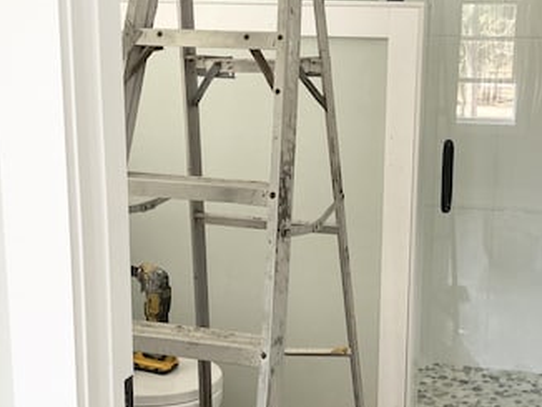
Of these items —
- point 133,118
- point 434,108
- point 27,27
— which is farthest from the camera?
point 434,108

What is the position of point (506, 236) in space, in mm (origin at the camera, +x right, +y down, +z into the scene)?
(928, 130, 3174)

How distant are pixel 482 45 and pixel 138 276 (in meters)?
1.62

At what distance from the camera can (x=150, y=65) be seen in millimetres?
2659

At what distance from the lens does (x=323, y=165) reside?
2.54m

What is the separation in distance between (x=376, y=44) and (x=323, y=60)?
64cm

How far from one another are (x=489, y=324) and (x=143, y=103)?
1613 millimetres

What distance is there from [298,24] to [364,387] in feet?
4.49

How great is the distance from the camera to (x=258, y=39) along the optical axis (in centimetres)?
155

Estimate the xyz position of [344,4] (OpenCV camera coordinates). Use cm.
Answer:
(22, -58, 240)

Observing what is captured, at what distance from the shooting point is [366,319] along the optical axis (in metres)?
2.55

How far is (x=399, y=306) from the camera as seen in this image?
2488 mm

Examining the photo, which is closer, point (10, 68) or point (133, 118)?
point (10, 68)

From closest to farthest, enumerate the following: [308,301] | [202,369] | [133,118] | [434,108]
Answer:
1. [133,118]
2. [202,369]
3. [308,301]
4. [434,108]

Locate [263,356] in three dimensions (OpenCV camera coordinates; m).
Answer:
(-0.01, 0.28, 1.50)

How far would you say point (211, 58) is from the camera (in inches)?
77.0

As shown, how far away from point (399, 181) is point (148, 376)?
2.96 ft

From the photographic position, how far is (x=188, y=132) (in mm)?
2042

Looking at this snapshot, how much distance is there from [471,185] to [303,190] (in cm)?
90

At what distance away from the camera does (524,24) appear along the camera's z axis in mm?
2983

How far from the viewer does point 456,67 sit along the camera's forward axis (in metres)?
3.08

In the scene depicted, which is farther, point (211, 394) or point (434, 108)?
point (434, 108)

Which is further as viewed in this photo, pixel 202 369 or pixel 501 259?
pixel 501 259
